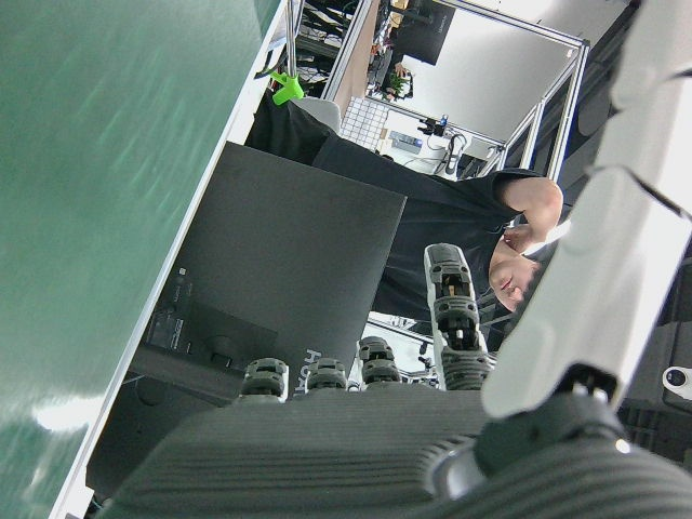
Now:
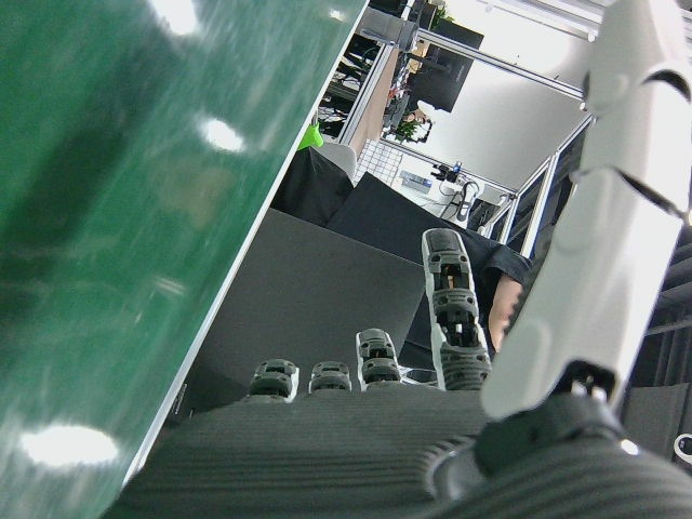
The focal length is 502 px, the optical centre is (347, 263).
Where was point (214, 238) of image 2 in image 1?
[186, 128]
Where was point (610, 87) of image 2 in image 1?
moved
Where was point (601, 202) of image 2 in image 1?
moved
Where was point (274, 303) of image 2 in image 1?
[259, 237]
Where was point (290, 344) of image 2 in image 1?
[277, 275]
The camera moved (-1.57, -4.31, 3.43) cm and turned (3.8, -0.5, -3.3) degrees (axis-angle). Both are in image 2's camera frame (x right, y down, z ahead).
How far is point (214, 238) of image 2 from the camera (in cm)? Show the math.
In image 1: (186, 128)
Lens distortion: small
Without the rotation = (186, 128) rotated by (-3.8, 0.5, 3.3) degrees = (200, 155)
Parallax in y = 155 − 238 = -83 px
Pixels from centre = 155 − 263 = -108 px
Depth = (focal length × move down − pixels from centre × move ahead) ÷ parallax = (502 × (-4.31) − (-108) × 3.43) ÷ (-83) = (-2163.62 − (-370.44)) ÷ (-83) = -1793.18 ÷ (-83) = 21.6 cm
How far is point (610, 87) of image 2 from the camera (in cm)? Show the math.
In image 1: it moved, so can't triangulate
Estimated depth ≈ 8.6 cm
